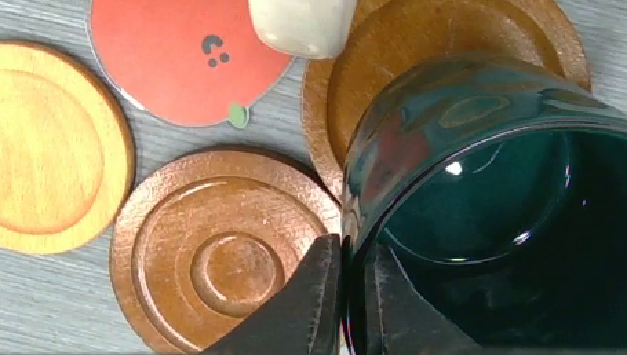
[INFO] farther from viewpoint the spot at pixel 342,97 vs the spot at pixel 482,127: the spot at pixel 342,97
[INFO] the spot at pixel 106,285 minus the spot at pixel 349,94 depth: 4.8cm
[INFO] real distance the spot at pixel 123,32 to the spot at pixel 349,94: 9.2cm
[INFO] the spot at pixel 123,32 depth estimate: 24.0cm
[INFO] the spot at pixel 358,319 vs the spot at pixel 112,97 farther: the spot at pixel 112,97
